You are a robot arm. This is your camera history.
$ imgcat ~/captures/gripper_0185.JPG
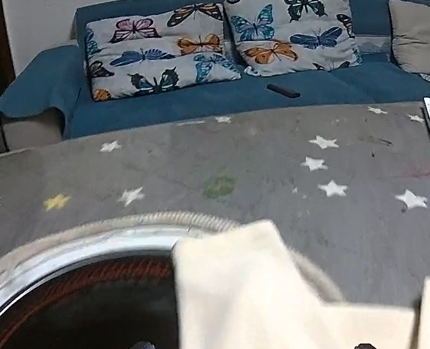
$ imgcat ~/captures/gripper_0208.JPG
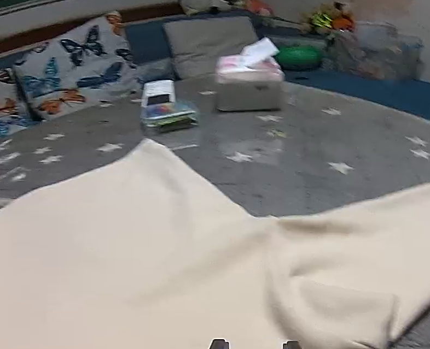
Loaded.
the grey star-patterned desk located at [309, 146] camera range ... 42 cm
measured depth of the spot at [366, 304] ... 19 cm
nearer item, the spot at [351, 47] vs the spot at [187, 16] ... the spot at [351, 47]
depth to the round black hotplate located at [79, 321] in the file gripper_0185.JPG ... 25 cm
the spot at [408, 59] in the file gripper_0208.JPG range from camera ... 197 cm
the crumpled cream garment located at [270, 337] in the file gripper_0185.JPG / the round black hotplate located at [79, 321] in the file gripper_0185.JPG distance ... 13 cm
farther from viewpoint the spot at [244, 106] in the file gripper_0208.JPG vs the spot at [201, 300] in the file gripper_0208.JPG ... the spot at [244, 106] in the file gripper_0208.JPG
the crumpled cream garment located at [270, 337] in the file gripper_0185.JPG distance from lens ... 21 cm
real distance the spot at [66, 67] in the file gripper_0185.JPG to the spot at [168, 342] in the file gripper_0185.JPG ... 142 cm
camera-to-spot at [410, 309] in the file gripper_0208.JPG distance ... 19 cm
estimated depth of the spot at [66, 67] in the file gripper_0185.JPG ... 144 cm
